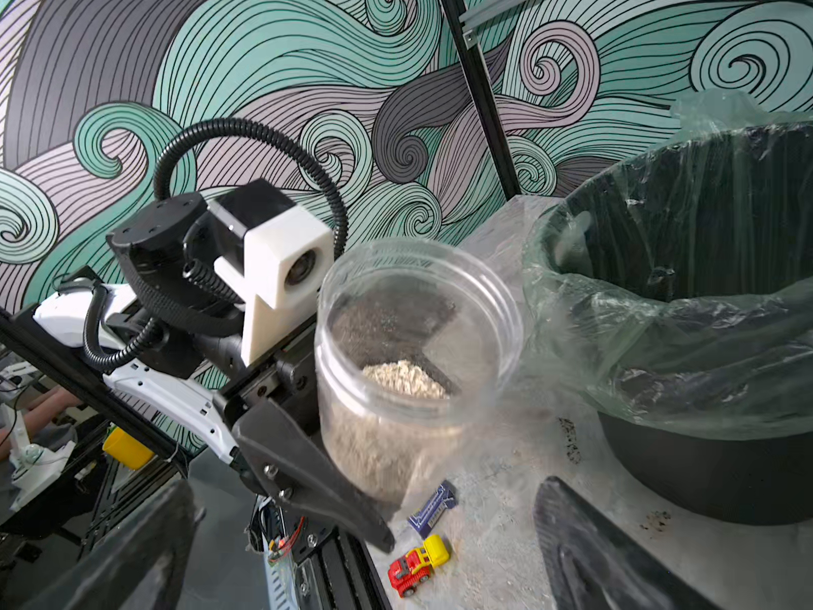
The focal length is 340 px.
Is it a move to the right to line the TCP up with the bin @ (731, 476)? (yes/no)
yes
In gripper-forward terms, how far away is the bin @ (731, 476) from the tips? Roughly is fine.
12 cm
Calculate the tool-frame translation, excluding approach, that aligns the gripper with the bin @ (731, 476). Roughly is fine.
right by 29 cm and down by 14 cm
